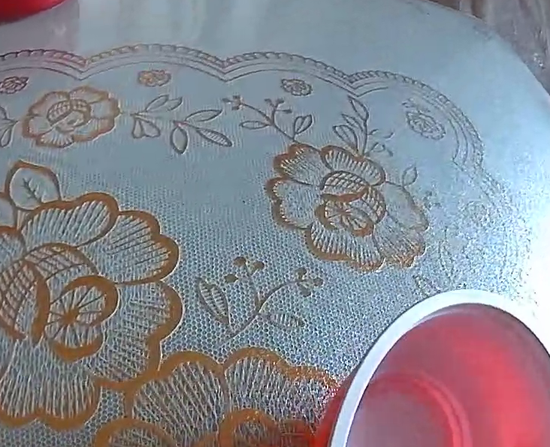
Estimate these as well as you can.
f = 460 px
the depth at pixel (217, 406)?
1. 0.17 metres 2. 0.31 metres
1
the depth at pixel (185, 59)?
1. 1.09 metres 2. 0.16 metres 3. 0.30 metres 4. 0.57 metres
3
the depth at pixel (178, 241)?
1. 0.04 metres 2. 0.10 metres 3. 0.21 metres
3
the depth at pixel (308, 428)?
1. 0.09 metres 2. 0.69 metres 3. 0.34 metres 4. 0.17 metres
4
